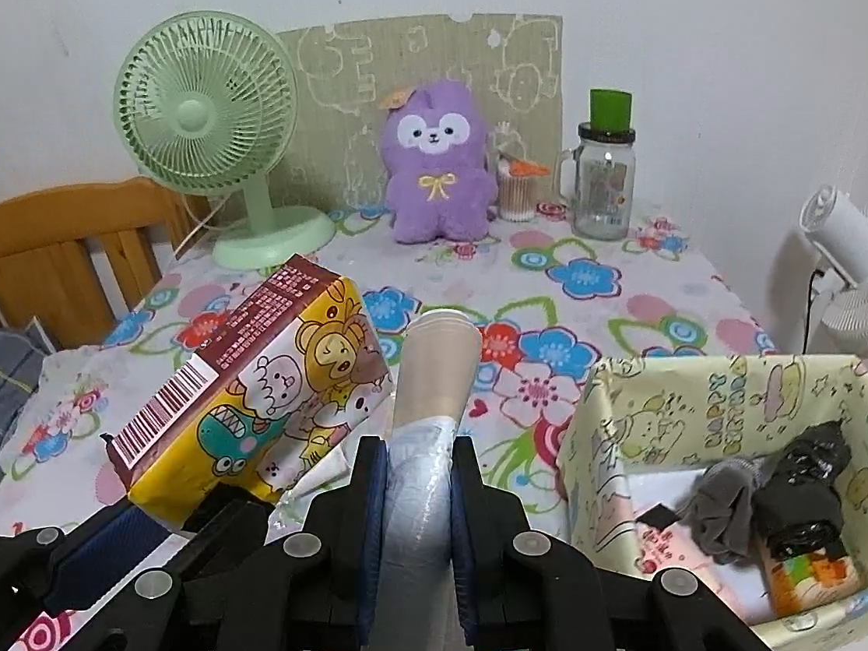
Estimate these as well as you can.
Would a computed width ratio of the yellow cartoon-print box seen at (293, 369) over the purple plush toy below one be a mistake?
no
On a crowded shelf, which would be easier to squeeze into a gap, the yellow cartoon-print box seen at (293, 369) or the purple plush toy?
the yellow cartoon-print box
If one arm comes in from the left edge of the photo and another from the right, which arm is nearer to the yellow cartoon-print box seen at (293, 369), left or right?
left
